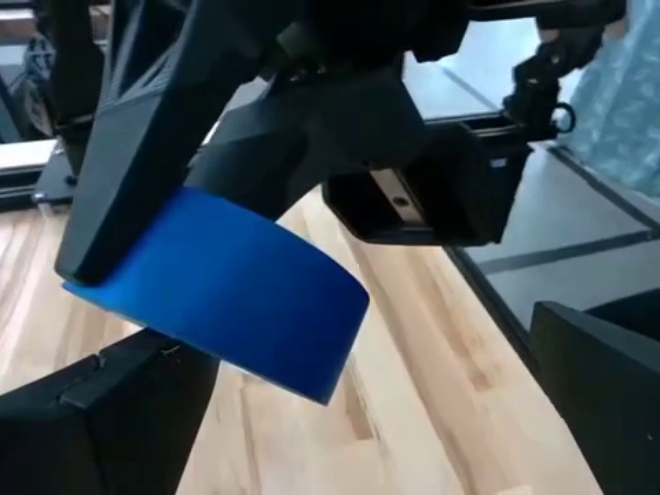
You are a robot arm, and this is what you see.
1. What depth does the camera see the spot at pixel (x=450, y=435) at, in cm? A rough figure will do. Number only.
32
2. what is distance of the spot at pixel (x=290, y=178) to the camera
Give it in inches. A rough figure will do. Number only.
4
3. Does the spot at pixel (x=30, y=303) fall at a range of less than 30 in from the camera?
Yes
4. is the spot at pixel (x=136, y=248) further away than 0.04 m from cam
Yes
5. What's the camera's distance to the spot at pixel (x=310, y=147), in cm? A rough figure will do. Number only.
11
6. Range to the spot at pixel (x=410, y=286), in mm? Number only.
460
